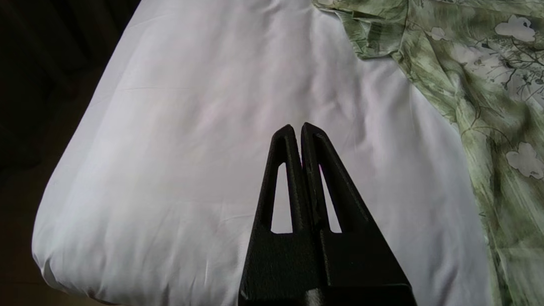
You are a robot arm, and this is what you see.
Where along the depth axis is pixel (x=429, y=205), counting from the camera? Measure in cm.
31.2 cm
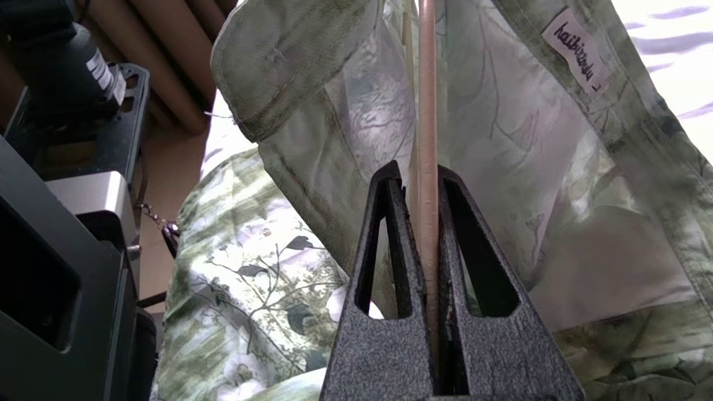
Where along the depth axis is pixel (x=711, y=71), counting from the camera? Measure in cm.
35.1 cm
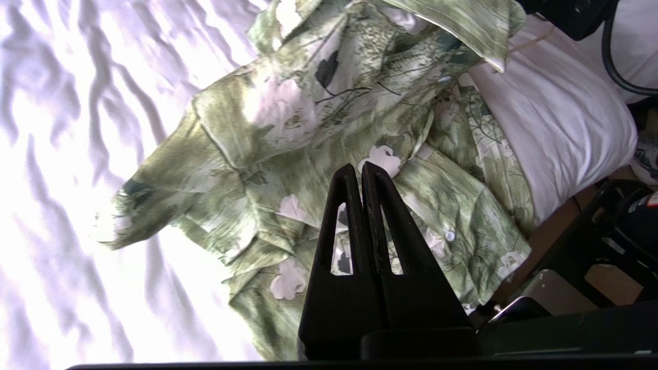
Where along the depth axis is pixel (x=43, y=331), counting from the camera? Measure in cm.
30.4 cm
